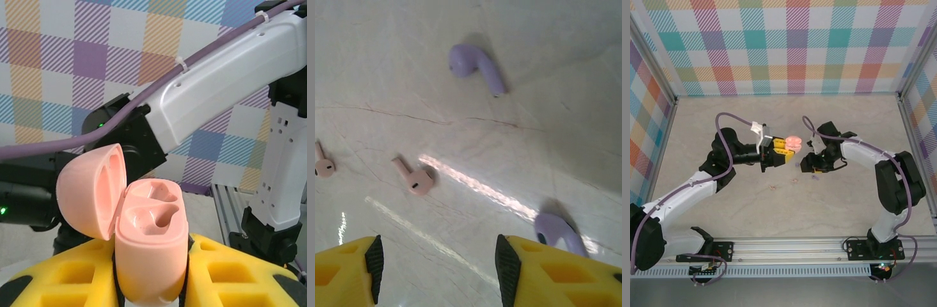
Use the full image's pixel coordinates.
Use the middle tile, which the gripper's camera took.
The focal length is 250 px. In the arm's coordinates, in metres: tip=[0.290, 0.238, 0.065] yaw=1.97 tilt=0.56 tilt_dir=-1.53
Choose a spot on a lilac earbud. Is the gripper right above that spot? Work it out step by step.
Lilac earbud: pixel (476, 64)
Spot straight below the gripper: (489, 194)
Gap right in the image ≈ -0.007 m
Gap up in the image ≈ 0.067 m
Image right, in the arm's axes = (cos(yaw), sin(yaw)) = (cos(1.97), sin(1.97)) = (-0.389, 0.921)
Image up, in the arm's axes = (-sin(yaw), cos(yaw)) = (-0.921, -0.389)
Move = gap right · image right + gap up · image up = -0.007 · (-0.389, 0.921) + 0.067 · (-0.921, -0.389) = (-0.059, -0.033) m
Target = tip + move = (0.290, 0.238) + (-0.059, -0.033) = (0.231, 0.205) m
Length of the move = √((-0.059)² + (-0.033)²) = 0.068 m
Lined up (within 0.02 m)? 0.068 ≥ 0.02, so no
